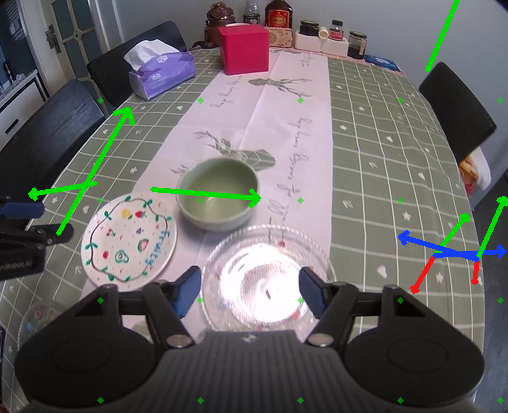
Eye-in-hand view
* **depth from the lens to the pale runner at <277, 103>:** 479mm
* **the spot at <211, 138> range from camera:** 412mm
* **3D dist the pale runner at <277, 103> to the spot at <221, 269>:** 367mm
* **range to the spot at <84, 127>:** 452mm
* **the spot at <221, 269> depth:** 274mm
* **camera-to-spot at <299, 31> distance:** 704mm
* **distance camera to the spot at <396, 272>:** 265mm
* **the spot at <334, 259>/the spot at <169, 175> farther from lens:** the spot at <169, 175>
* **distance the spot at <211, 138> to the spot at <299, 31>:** 647mm
